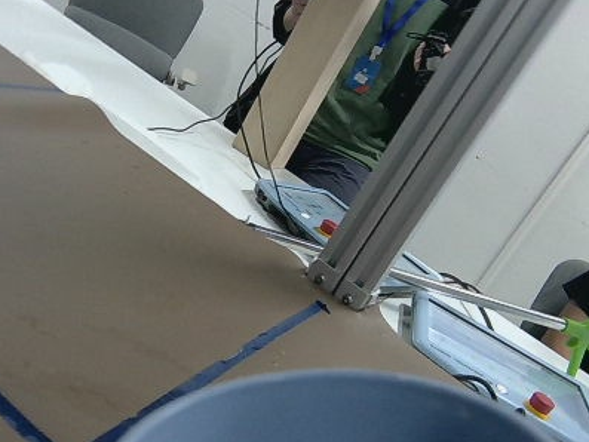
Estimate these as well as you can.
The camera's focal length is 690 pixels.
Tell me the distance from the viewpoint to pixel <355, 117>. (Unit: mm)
Its depth is about 1660 mm.
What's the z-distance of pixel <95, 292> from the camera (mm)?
448 mm, roughly.
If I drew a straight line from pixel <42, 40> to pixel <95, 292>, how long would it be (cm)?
About 102.8 cm.
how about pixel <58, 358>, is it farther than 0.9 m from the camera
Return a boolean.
false
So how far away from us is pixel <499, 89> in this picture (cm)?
58.0 cm or so.
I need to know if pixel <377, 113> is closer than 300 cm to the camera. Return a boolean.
true
